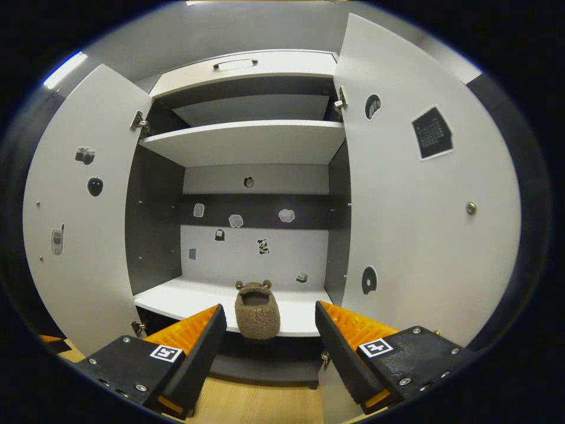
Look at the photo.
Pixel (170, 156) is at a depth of 47.6 cm.
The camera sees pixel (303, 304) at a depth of 42.2 cm.
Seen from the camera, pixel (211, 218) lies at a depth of 59.5 cm.
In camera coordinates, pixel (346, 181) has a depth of 39.2 cm.
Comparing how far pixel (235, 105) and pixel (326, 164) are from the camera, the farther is pixel (326, 164).
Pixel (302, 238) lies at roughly 58.8 cm from the camera.
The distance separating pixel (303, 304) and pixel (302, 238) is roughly 23.9 cm.
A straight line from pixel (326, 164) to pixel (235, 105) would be 36.1 cm long.
